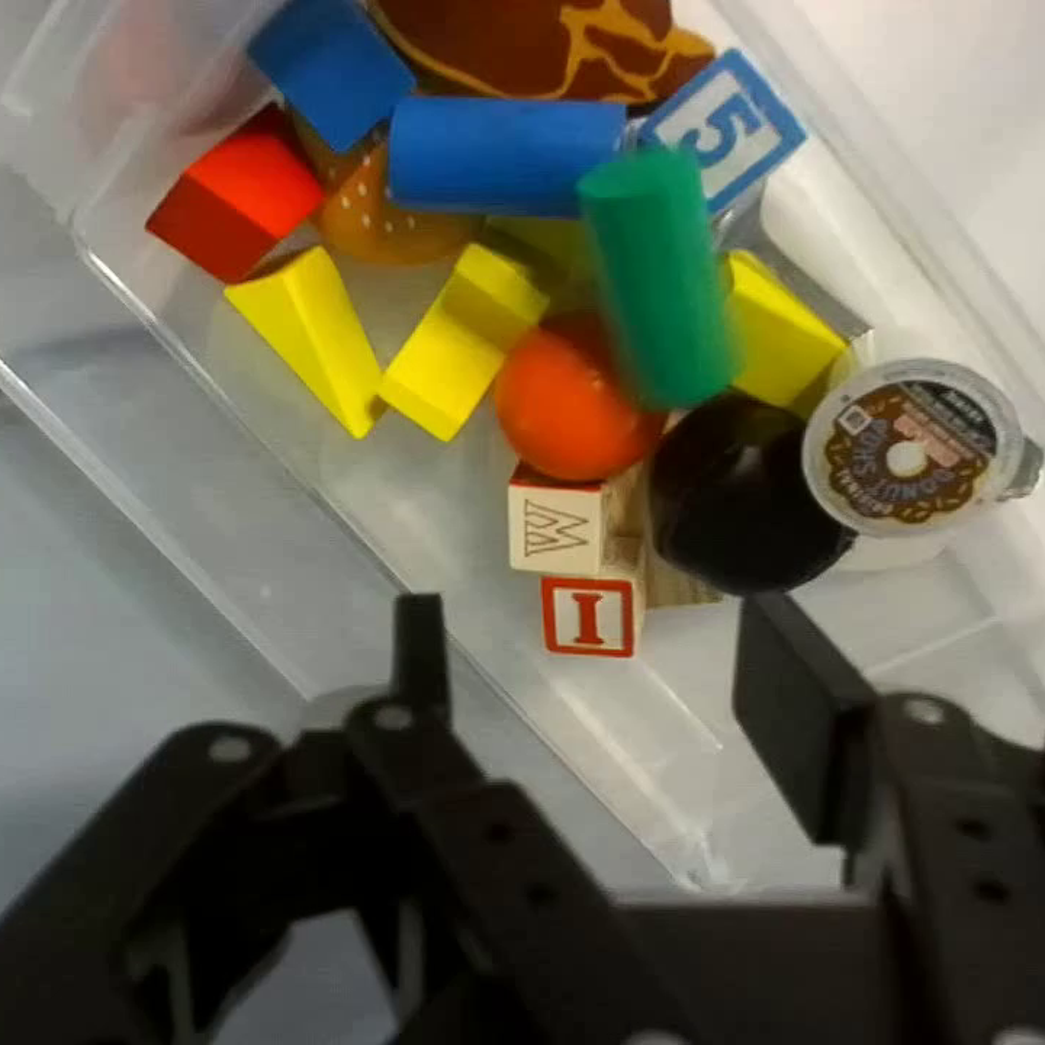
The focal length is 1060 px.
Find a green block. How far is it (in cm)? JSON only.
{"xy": [640, 193], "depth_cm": 24.9}
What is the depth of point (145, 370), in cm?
34.9
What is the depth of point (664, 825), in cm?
45.6
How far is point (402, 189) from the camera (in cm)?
28.4
